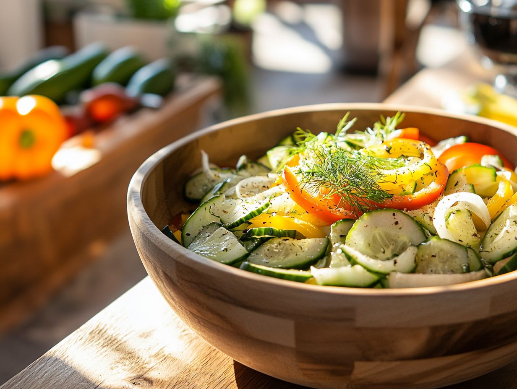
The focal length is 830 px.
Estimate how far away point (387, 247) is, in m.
0.46
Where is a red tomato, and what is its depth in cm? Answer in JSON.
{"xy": [469, 155], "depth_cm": 56.7}
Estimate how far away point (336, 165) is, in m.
0.52
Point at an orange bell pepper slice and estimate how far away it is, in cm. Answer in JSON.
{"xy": [313, 201], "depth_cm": 48.6}
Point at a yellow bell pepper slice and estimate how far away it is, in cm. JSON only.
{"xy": [285, 224], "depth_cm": 49.0}
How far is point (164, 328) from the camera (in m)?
0.52
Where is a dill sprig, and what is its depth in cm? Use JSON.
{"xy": [343, 171], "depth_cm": 51.6}
